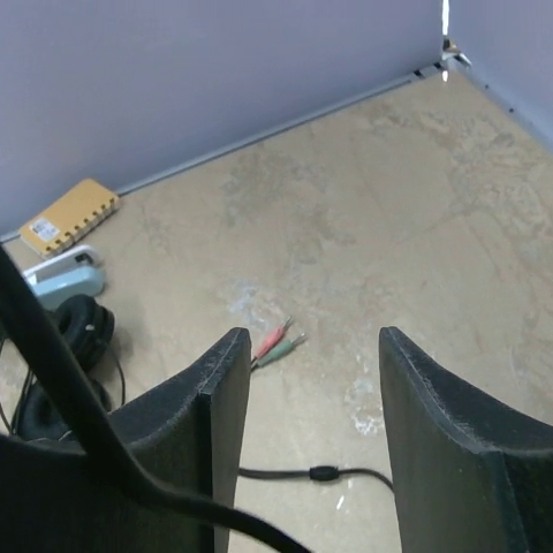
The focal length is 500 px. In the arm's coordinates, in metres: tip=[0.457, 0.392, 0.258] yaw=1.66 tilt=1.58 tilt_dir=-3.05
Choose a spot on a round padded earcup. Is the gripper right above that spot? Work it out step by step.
Round padded earcup: pixel (39, 423)
Spot straight below the gripper: (382, 530)
Gap right in the image ≈ -0.262 m
Gap up in the image ≈ 0.080 m
Image right, in the arm's axes = (cos(yaw), sin(yaw)) = (cos(1.66), sin(1.66)) = (-0.089, 0.996)
Image up, in the arm's axes = (-sin(yaw), cos(yaw)) = (-0.996, -0.089)
Move = gap right × image right + gap up × image up = -0.262 × (-0.089, 0.996) + 0.080 × (-0.996, -0.089) = (-0.056, -0.268) m
New position = tip + move = (0.457, 0.392) + (-0.056, -0.268) = (0.401, 0.124) m
Length of the move = √((-0.056)² + (-0.268)²) = 0.274 m
Lined up (within 0.02 m)? 0.274 ≥ 0.02, so no
